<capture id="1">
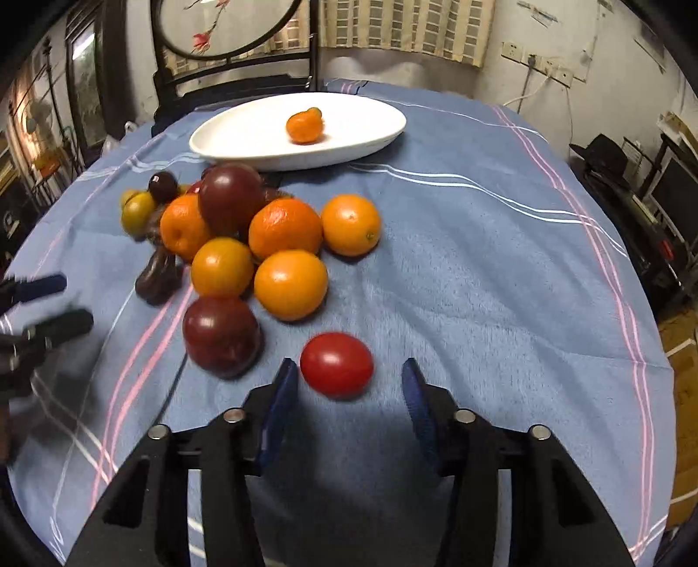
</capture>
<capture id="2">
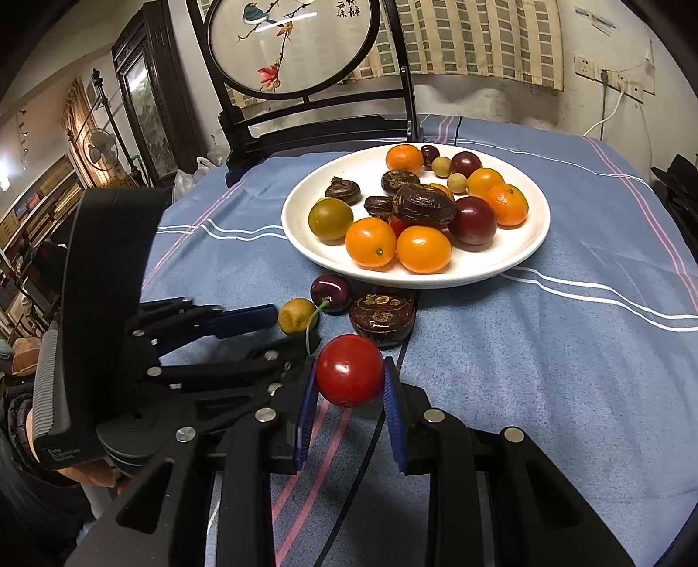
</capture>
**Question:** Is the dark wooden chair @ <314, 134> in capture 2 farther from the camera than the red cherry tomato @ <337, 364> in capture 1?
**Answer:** Yes.

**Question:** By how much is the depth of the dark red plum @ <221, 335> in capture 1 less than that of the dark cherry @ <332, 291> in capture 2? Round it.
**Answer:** 8 cm.

